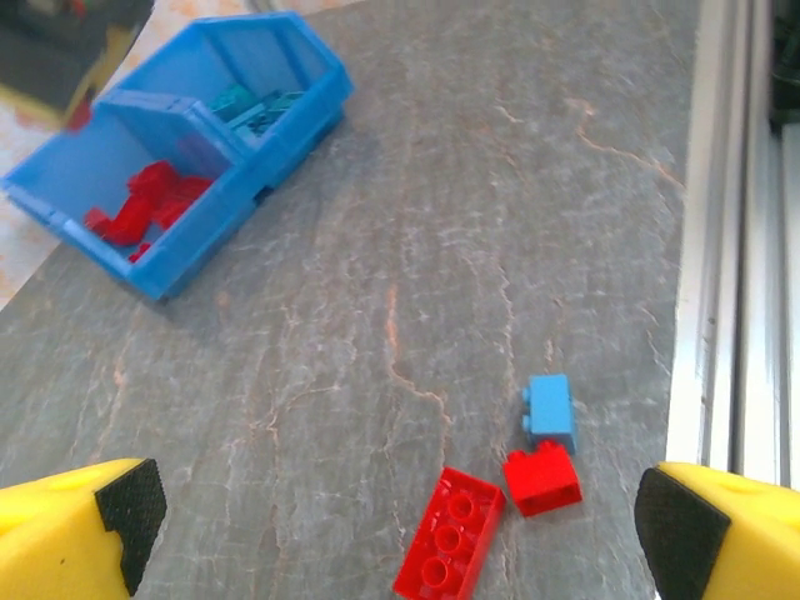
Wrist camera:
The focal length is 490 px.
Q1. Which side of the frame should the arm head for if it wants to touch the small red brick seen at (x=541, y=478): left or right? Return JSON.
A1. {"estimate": "right"}

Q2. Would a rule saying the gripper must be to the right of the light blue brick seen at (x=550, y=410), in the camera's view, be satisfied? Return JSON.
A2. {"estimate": "no"}

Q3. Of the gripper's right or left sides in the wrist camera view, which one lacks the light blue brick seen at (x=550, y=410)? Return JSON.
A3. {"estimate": "left"}

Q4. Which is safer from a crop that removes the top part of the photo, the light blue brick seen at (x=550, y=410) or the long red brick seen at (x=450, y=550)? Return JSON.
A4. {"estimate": "the long red brick"}

